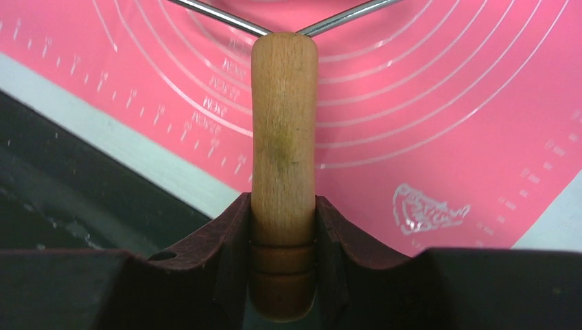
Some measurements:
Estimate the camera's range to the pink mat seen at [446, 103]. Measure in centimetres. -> Around 16.3 centimetres.
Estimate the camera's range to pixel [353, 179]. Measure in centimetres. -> Around 17.7 centimetres.
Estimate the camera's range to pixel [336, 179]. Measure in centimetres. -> Around 17.8 centimetres.
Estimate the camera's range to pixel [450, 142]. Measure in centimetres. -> Around 16.8 centimetres.
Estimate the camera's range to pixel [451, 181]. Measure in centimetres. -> Around 17.3 centimetres.
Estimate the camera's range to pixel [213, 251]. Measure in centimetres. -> Around 7.6 centimetres.
